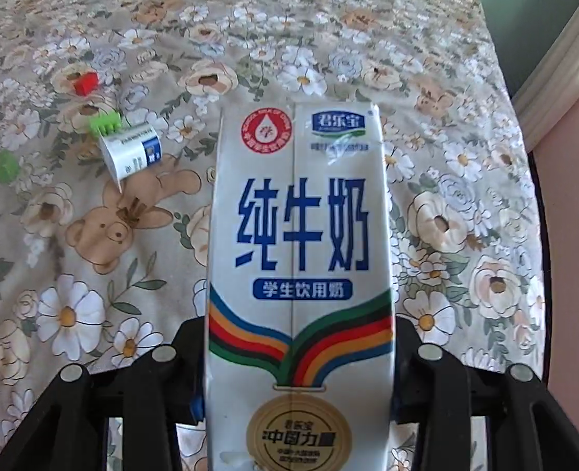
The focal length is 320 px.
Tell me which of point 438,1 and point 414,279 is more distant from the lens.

point 438,1

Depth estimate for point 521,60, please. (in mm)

1328

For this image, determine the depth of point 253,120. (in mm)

86

